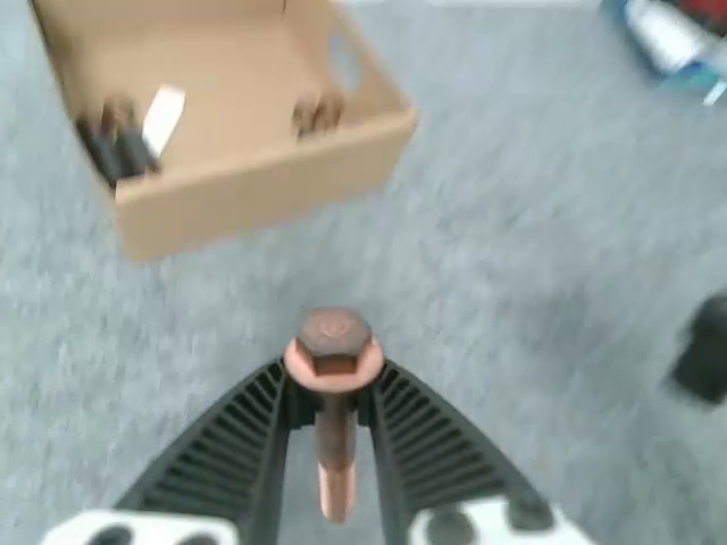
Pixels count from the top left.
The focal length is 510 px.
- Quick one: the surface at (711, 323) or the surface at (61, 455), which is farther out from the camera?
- The surface at (61, 455) is further away.
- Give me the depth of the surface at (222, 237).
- It's roughly 32.5 centimetres from the lens.
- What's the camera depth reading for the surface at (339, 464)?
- Its depth is about 13.7 centimetres.
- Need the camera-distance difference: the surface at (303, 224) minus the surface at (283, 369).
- Roughly 23.8 centimetres farther from the camera.
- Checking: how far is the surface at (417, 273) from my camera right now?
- Around 36.3 centimetres.
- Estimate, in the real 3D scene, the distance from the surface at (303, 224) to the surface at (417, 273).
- roughly 8.7 centimetres
